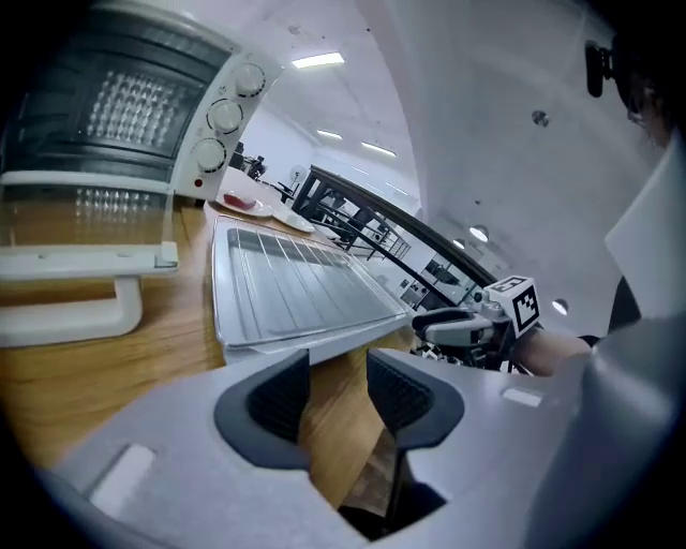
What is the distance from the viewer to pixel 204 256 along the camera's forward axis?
0.155 m

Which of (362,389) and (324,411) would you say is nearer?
(324,411)

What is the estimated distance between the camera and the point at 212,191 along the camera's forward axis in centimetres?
21.3

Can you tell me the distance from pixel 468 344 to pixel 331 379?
18.9 cm

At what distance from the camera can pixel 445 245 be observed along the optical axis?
0.732 metres

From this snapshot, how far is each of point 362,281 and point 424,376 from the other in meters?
0.307

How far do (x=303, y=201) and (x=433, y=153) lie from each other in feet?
7.627

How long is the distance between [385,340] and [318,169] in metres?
1.195

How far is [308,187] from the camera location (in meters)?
1.123

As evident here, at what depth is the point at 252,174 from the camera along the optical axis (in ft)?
8.324

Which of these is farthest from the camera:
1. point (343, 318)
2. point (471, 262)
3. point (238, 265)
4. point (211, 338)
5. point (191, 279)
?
point (471, 262)

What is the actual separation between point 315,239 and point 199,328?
36.7cm

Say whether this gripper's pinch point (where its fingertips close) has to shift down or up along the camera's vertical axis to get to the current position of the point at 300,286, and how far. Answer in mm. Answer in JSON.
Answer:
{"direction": "up", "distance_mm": 34}

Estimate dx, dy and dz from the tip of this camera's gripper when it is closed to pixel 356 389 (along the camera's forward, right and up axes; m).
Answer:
(0.023, 0.006, -0.056)

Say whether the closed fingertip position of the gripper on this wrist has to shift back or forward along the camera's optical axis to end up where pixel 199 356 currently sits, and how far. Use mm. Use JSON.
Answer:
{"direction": "back", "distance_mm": 28}

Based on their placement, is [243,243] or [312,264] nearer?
[243,243]

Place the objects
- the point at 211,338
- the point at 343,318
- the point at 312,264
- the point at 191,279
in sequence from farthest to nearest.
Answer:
the point at 312,264 → the point at 343,318 → the point at 191,279 → the point at 211,338

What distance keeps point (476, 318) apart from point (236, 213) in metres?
0.461

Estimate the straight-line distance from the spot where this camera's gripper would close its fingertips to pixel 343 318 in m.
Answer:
0.104

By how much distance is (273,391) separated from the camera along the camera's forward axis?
2.78 inches

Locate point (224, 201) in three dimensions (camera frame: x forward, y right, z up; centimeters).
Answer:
(29.5, -25.7, 15.9)

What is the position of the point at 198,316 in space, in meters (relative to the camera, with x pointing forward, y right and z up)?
(0.103, -0.115, -0.035)

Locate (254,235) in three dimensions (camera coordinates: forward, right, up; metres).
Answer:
(0.234, -0.137, 0.060)

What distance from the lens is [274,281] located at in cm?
20.0

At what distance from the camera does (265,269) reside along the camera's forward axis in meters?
0.208

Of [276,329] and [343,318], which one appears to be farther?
[343,318]

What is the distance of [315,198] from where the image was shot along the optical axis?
43.09 inches
